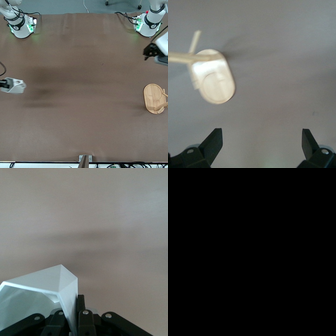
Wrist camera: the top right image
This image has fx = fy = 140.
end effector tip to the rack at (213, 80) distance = 43.8 cm
